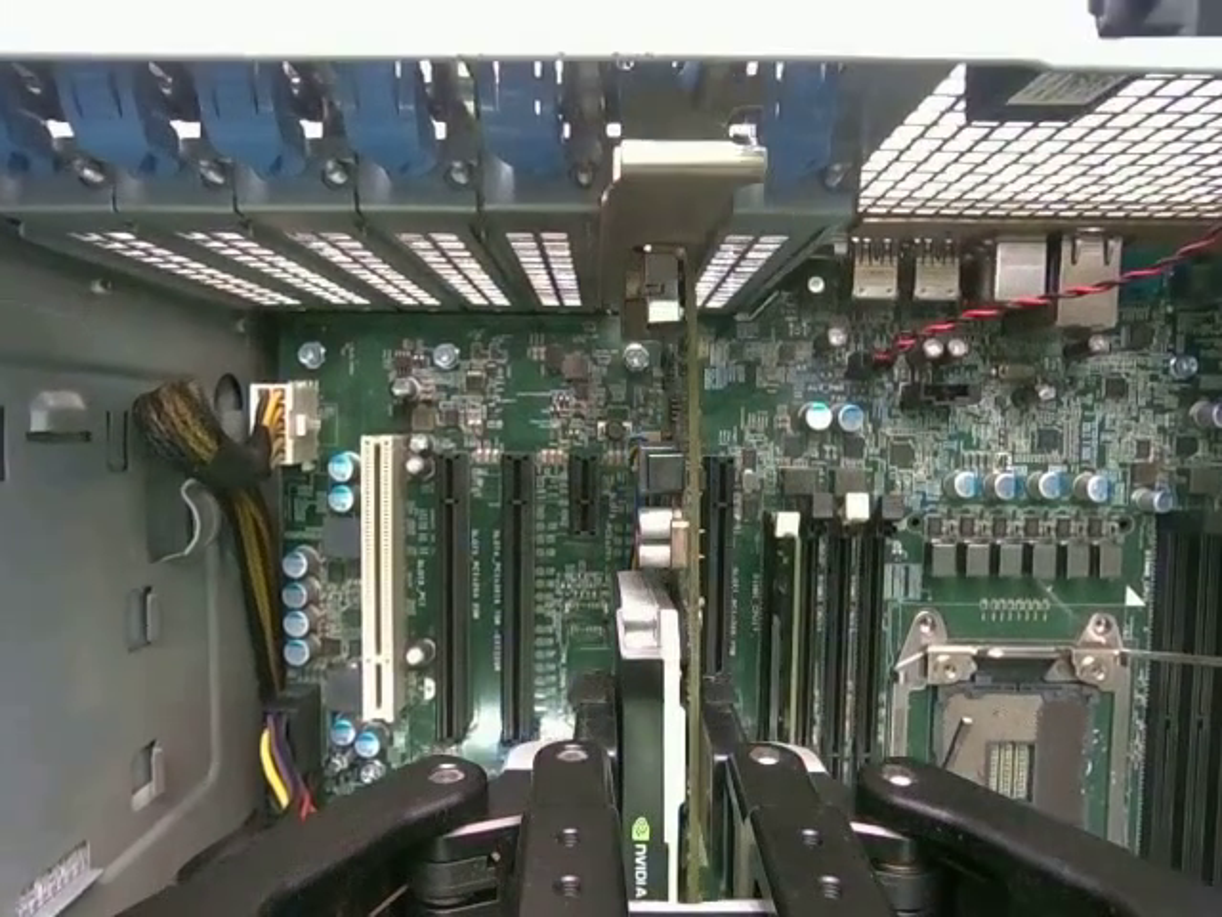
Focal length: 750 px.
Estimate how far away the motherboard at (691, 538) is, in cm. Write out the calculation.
Actual size ≈ 27.3 cm
Edge pixels: (284, 524), (1154, 555)
Apparent size = √((1154 − 284)² + (555 − 524)²) = 871 px
Depth = focal length × actual size / apparent size = 750 × 27.3 / 871 = 23.5 cm
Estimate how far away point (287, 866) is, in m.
0.079
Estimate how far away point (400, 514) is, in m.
0.229
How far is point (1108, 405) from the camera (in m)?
0.233
